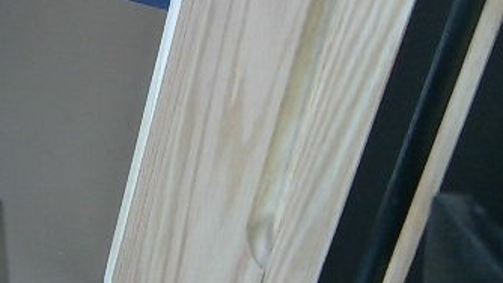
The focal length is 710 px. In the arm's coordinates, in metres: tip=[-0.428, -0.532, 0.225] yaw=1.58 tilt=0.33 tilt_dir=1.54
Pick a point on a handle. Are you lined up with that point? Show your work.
Handle: pixel (408, 172)
Where the gripper would land: (56, 36)
Error right in the image ≈ 0.027 m
Error up in the image ≈ 0.019 m (measured parallel to the ground, though from here the point appears below the landing spot)
Image right, in the arm's axes = (cos(yaw), sin(yaw)) = (cos(1.58), sin(1.58)) = (-0.009, 1.000)
Image up, in the arm's axes = (-sin(yaw), cos(yaw)) = (-1.000, -0.009)
Move = error right × image right + error up × image up = 0.027 × (-0.009, 1.000) + 0.019 × (-1.000, -0.009) = (-0.019, 0.027) m
New position = tip + move = (-0.428, -0.532) + (-0.019, 0.027) = (-0.447, -0.505) m
Distance to move = √((-0.019)² + 0.027²) = 0.033 m
Lined up (within 0.02 m)? 0.033 ≥ 0.02, so no
